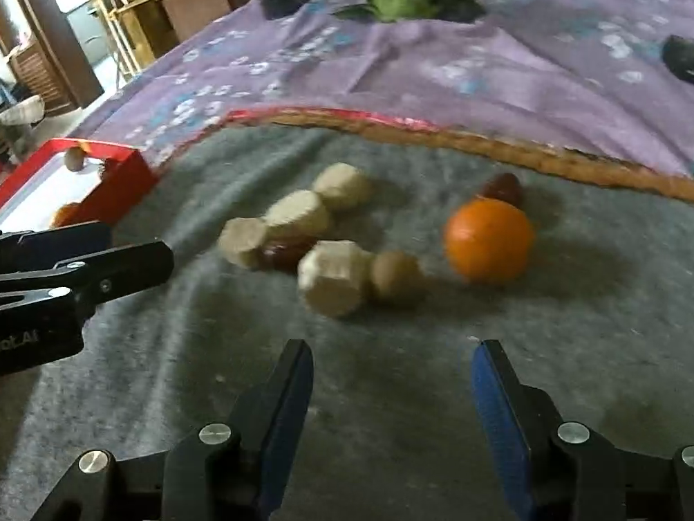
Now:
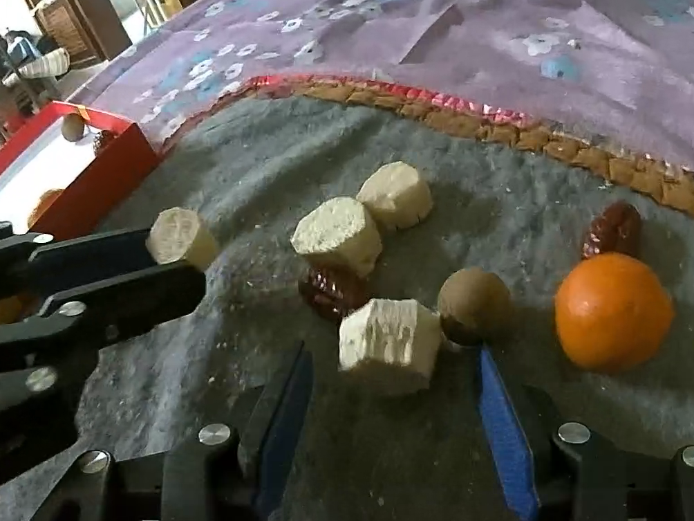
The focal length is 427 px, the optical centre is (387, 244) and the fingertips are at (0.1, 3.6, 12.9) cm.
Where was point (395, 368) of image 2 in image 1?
[336, 281]
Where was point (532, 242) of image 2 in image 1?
[440, 209]
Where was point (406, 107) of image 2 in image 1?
[349, 125]
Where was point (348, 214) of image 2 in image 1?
[305, 200]
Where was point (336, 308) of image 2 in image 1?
[297, 260]
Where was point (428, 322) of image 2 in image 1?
[359, 257]
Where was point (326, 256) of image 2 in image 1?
[288, 228]
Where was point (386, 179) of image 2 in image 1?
[332, 175]
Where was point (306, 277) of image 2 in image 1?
[274, 248]
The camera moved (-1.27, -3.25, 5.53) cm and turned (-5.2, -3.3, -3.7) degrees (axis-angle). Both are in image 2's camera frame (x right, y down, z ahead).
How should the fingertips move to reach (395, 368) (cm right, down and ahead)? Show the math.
Same point in image 1: (336, 281)
Lens distortion: small
Corrected for the turn = (336, 281) rotated by (5.2, 3.3, 3.7) degrees = (360, 240)
Parallax in y = 240 - 368 = -128 px
Pixels from centre = 240 - 244 = -4 px
Depth = (focal length * move down - pixels from centre * move ahead) / parallax = (427 * (-3.25) - (-4) * 5.53) / (-128) = (-1387.75 - (-22.12)) / (-128) = -1365.63 / (-128) = 10.7 cm
Right of the camera = (x - centre x) * depth / focal length = (395 - 387) * 10.7 / 427 = 0.2 cm
Down from the camera = (y - centre y) * depth / focal length = (368 - 244) * 10.7 / 427 = 3.1 cm
From the fingertips = (right, down, depth) - fingertips = (0.2, 3.1, 10.7) - (0.1, 3.6, 12.9) = (0.1, -0.5, -2.2) cm
Between the fingers? yes
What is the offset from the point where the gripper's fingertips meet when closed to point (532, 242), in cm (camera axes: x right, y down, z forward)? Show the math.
Same point in image 1: (440, 209)
Lens distortion: small
Corrected for the turn = (440, 209) rotated by (5.2, 3.3, 3.7) degrees = (469, 173)
Parallax in y = 173 - 242 = -69 px
Pixels from centre = 173 - 244 = -71 px
Depth = (focal length * move down - pixels from centre * move ahead) / parallax = (427 * (-3.25) - (-71) * 5.53) / (-69) = (-1387.75 - (-392.63)) / (-69) = -995.12 / (-69) = 14.4 cm
Right of the camera: about 5.1 cm
Down from the camera: about -0.1 cm
From the fingertips = (right, down, depth) - fingertips = (5.1, -0.1, 14.4) - (0.1, 3.6, 12.9) = (5.0, -3.7, 1.5) cm
Between the fingers? no
